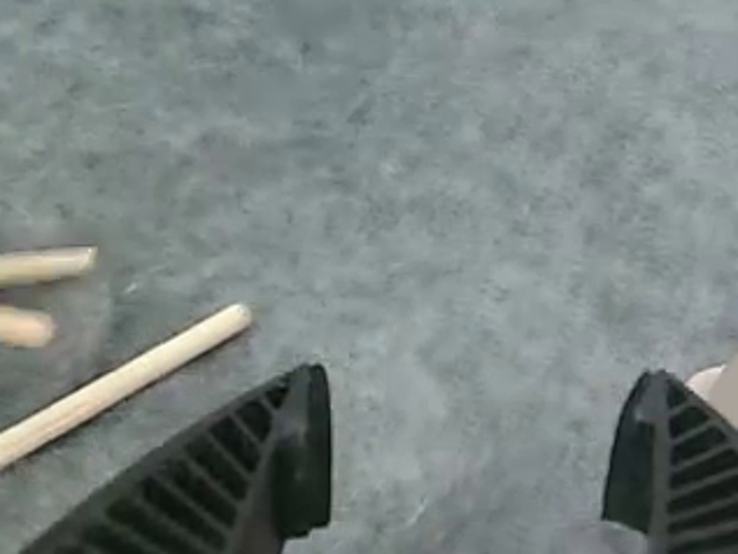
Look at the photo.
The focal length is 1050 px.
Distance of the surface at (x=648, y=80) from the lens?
26.3 centimetres, roughly.

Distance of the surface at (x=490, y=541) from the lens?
19.3 centimetres, roughly.

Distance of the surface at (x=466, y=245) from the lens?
22.5 centimetres, roughly.

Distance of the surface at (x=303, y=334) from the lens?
20.7 centimetres, roughly.

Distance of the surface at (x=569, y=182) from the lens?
24.0 centimetres, roughly.

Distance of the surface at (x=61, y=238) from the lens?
20.7 centimetres, roughly.

